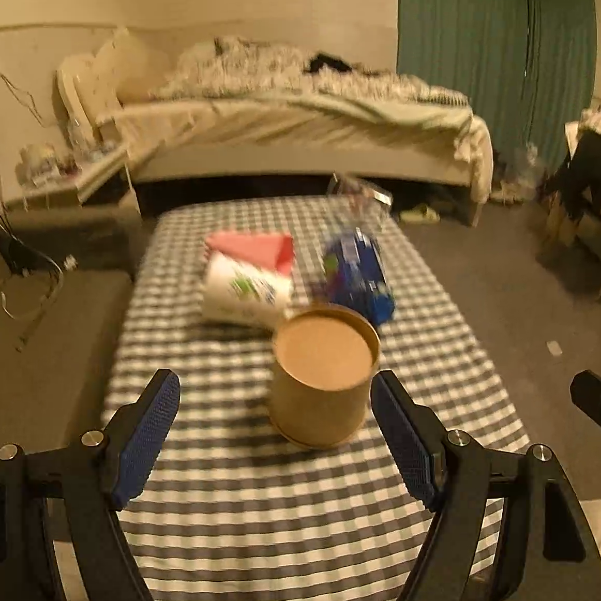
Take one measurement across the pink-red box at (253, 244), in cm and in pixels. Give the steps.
Real size ≈ 10.4 cm
Endpoints: (214, 232), (294, 257)
Size in the image = √((294 − 214)² + (257 − 232)²) = 84 px
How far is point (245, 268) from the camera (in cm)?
31.1
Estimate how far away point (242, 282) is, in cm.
30.1
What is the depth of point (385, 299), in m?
0.294
